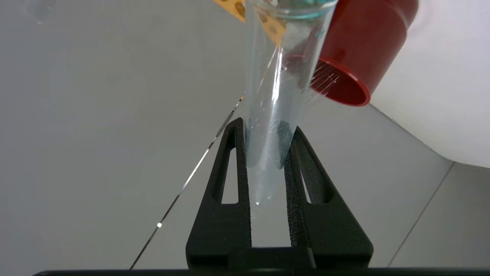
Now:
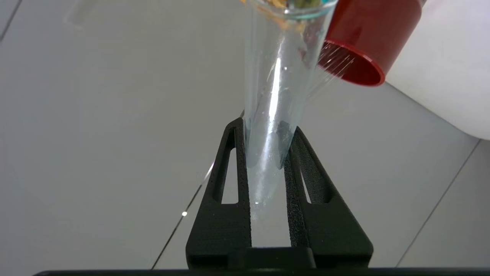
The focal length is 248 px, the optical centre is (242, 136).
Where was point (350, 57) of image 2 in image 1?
[334, 75]
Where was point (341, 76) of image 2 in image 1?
[325, 94]
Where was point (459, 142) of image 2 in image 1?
[435, 164]
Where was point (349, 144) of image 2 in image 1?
[330, 161]
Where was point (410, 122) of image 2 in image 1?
[390, 142]
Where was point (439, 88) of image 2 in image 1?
[418, 110]
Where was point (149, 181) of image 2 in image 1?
[121, 190]
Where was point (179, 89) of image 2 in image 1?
[160, 95]
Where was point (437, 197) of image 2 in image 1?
[413, 217]
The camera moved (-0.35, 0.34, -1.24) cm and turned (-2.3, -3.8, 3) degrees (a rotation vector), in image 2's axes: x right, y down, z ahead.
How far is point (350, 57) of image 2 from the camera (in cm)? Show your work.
Match in image 1: (334, 75)
Lens distortion: small
With the camera's turn undone = (334, 75) rotated by (2.3, 3.8, -3) degrees = (351, 57)
Parallax in x = 351 - 350 = 1 px, too small to triangulate
Depth: about 26.2 cm
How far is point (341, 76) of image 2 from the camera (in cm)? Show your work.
Match in image 1: (325, 94)
Lens distortion: small
With the camera's turn undone = (325, 94) rotated by (2.3, 3.8, -3) degrees = (342, 78)
Parallax in y = 78 - 76 = 2 px, too small to triangulate
Depth: about 27.6 cm
